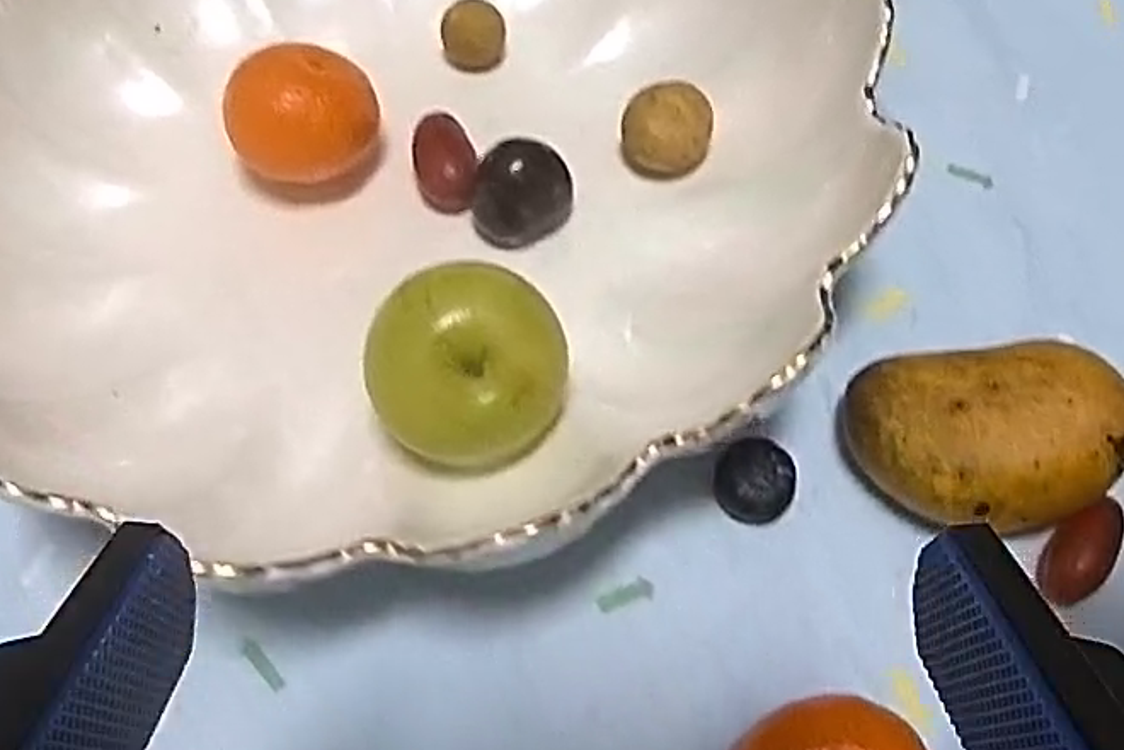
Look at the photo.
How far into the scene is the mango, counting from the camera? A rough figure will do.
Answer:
Close to 9 in.
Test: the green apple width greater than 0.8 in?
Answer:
Yep.
